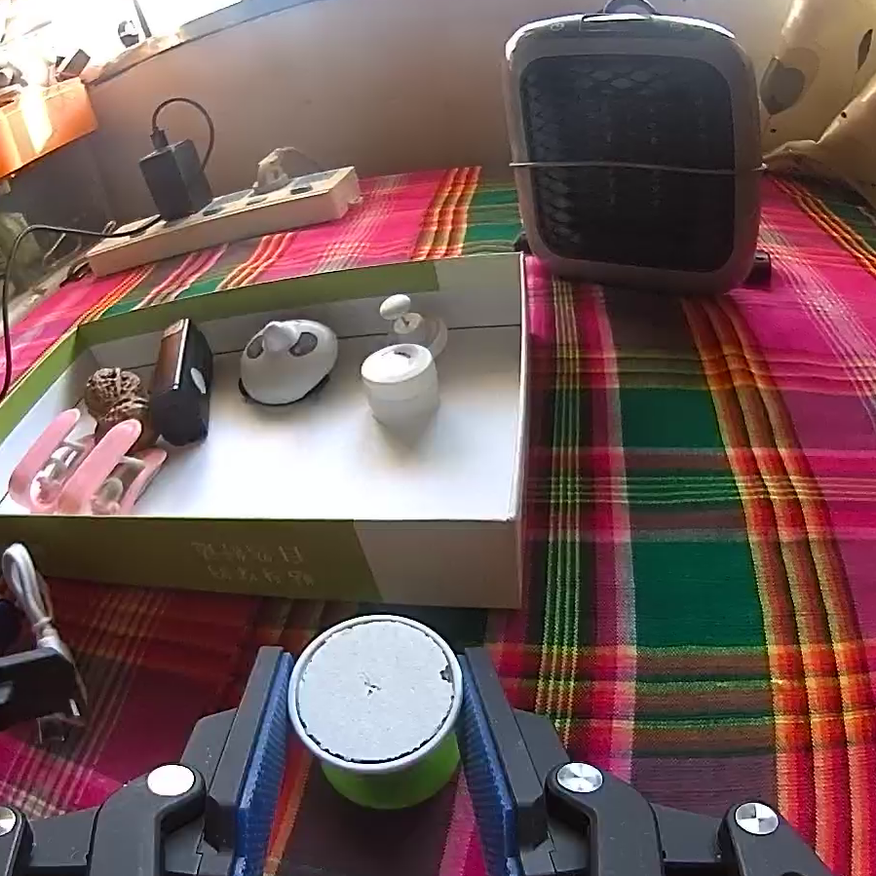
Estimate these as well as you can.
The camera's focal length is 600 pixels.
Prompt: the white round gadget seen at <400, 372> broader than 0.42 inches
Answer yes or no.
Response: Yes

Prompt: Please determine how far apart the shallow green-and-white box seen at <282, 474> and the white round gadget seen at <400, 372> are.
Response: 2.2 inches

